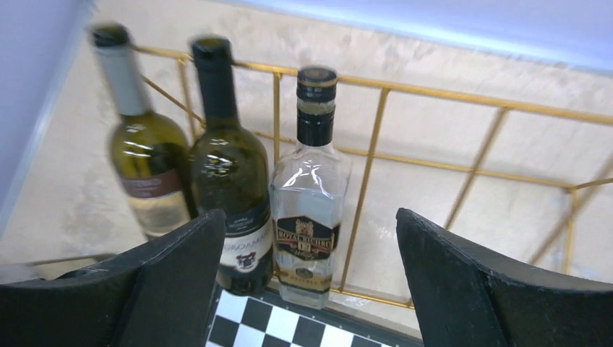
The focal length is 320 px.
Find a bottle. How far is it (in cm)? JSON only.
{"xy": [309, 181], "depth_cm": 25.7}
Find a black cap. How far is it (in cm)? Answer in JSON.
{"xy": [109, 32], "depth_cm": 23.8}
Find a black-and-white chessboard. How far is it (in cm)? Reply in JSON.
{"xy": [251, 322], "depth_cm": 40.3}
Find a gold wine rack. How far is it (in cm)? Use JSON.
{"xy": [505, 105], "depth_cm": 22.0}
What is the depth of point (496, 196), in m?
0.404
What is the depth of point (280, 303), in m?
0.402
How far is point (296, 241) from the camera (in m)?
0.297
